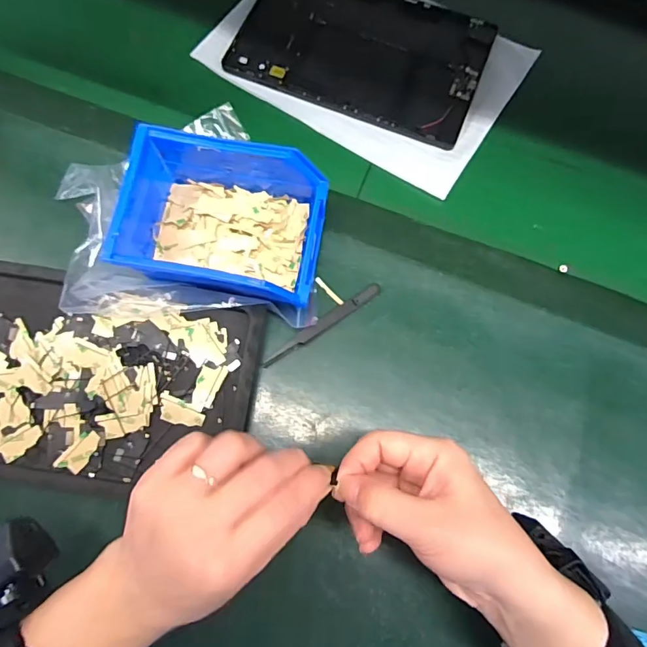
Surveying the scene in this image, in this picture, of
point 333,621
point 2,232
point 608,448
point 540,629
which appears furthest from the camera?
point 2,232

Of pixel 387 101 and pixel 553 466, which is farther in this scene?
pixel 387 101

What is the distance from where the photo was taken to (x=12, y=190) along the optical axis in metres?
0.41

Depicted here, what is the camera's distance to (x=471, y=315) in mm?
377

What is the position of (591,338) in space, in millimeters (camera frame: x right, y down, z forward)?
(220, 13, 376)

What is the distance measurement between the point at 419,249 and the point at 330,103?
17.6cm

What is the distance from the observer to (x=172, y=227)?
1.233 ft

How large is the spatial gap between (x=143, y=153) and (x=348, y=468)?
261 mm

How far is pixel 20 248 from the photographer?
0.41 meters

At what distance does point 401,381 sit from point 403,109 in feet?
0.88

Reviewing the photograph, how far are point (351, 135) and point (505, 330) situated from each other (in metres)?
0.23

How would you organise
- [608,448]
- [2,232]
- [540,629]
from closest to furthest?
[540,629] → [608,448] → [2,232]

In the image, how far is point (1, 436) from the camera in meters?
0.34

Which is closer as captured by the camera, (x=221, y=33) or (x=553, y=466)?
(x=553, y=466)

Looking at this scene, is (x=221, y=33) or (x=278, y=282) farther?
(x=221, y=33)

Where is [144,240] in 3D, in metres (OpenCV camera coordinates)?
(-0.140, -0.065, 0.359)

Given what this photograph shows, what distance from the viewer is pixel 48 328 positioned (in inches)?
14.33

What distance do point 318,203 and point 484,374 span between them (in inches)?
7.53

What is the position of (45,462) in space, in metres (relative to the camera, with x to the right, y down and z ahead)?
(-0.205, 0.103, 0.339)

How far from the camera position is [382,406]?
1.194 feet

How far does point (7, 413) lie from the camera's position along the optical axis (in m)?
0.34

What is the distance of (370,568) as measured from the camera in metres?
0.33

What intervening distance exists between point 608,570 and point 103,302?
42.6 centimetres
